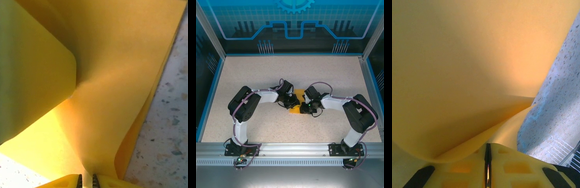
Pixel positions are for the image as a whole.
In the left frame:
I need to line up with the paper @ <120, 76>. How far sideways? Use a full sentence. -> Laterally, the paper @ <120, 76> lies away from the gripper tips by 1.1 centimetres to the right.
to point at the pale yellow block @ <30, 81> how must the gripper move in left right and up down
Use a full sentence. -> Pointing the fingers straight at the pale yellow block @ <30, 81> calls for a shift of 1.5 centimetres to the left and 5.5 centimetres up.
